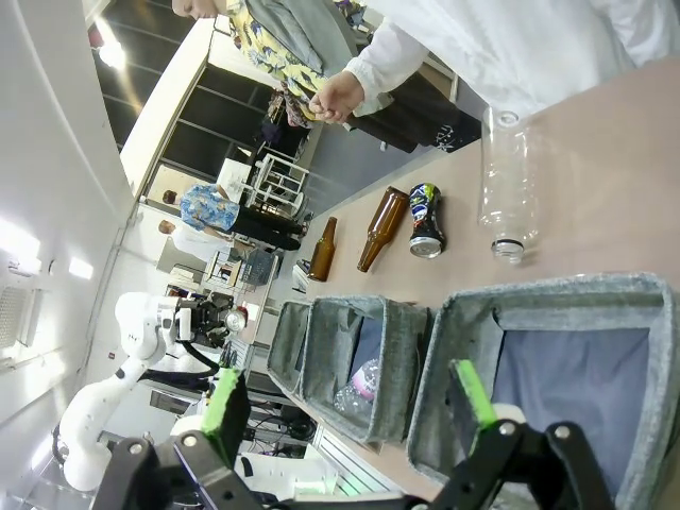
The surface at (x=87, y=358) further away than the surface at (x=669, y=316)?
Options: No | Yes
Yes
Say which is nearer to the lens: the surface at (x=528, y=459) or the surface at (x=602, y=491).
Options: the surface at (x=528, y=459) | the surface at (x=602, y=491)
the surface at (x=602, y=491)
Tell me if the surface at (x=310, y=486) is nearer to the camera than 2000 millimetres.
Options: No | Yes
Yes
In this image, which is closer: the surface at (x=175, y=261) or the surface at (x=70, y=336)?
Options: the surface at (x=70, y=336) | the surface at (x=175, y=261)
the surface at (x=70, y=336)
